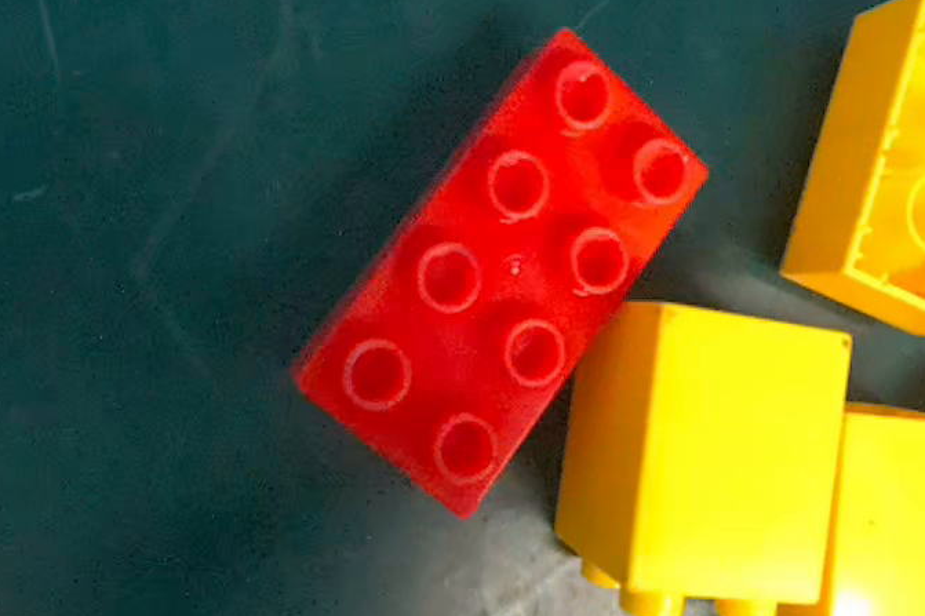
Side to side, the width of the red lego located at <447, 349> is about three centimetres.
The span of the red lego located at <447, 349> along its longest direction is six centimetres.
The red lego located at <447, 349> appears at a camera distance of thirteen centimetres.
